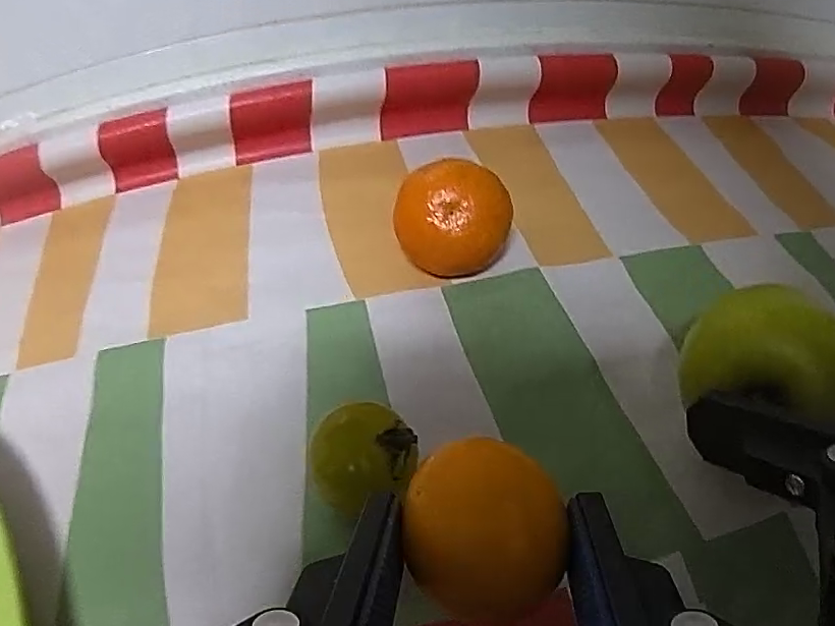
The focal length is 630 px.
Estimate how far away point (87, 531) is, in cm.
14.6
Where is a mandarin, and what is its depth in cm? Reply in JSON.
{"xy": [453, 217], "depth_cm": 20.4}
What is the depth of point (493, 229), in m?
0.21
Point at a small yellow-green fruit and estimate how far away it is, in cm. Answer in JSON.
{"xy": [356, 456], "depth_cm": 14.4}
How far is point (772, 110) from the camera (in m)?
0.34
